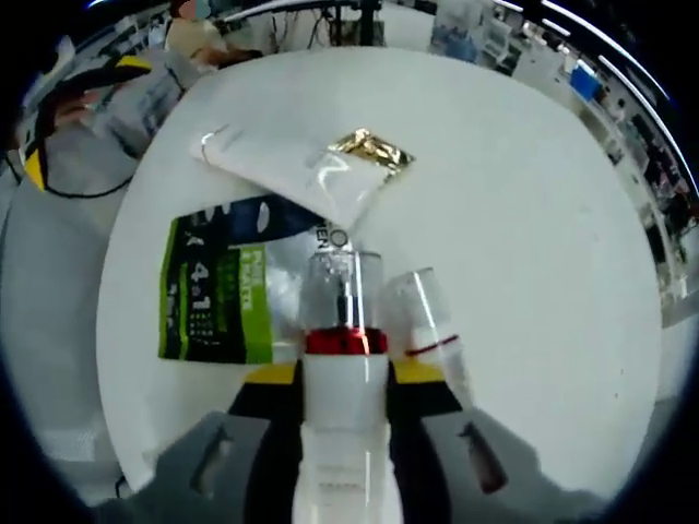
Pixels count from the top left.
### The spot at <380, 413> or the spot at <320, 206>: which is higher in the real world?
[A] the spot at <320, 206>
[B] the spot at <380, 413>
[B]

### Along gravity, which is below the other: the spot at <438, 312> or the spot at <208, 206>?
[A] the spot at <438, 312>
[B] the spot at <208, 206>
[B]

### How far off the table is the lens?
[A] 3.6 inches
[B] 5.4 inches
[B]

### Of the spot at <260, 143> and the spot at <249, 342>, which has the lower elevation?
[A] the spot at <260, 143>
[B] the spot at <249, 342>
[B]

